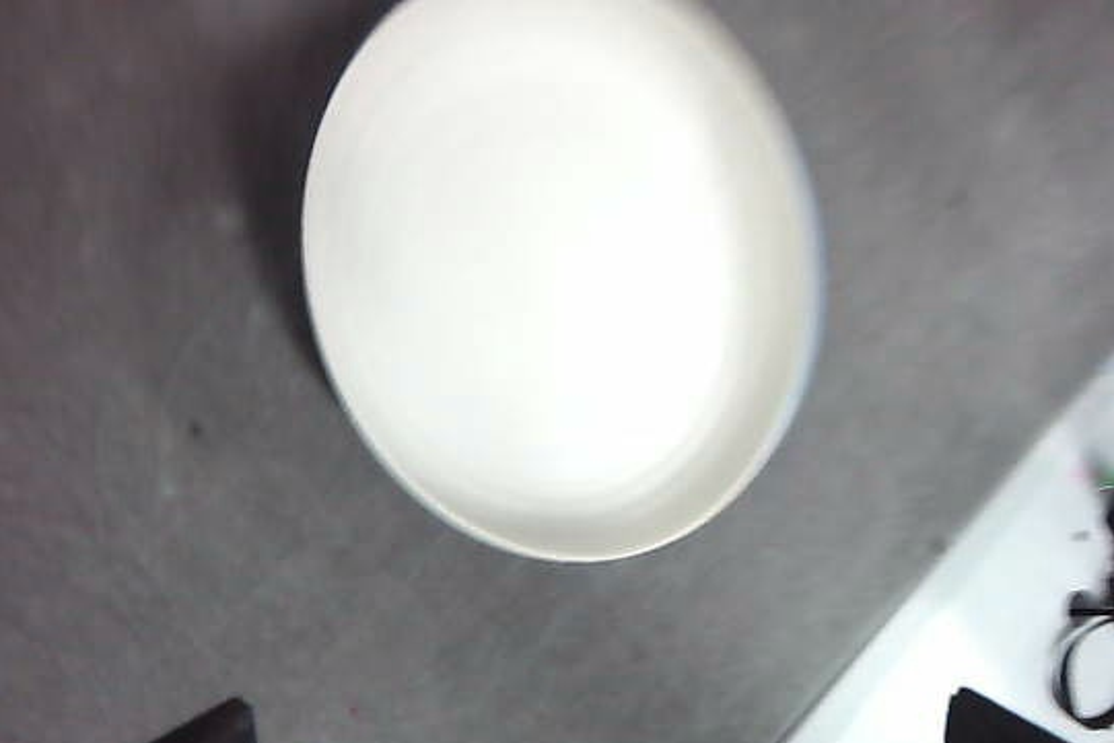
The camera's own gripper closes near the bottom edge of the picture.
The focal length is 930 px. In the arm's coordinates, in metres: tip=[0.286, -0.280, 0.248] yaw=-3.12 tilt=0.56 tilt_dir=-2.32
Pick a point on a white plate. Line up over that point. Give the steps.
White plate: at (559, 270)
Going straight down, the gripper lands at: (351, 597)
Gap right in the picture ~ 0.075 m
Gap up in the picture ~ 0.122 m
Picture right, in the arm's axes = (cos(yaw), sin(yaw)) = (cos(-3.12), sin(-3.12)) = (-1.000, -0.022)
Picture up, in the arm's axes = (-sin(yaw), cos(yaw)) = (0.022, -1.000)
Move = gap right * picture right + gap up * picture up = 0.075 * (-1.000, -0.022) + 0.122 * (0.022, -1.000) = (-0.072, -0.124) m
Goal = tip + move = (0.286, -0.280) + (-0.072, -0.124) = (0.214, -0.404) m
Distance to move = sqrt((-0.072)**2 + (-0.124)**2) = 0.143 m
Already lined up (within 0.02 m)? 0.143 >= 0.02, so no
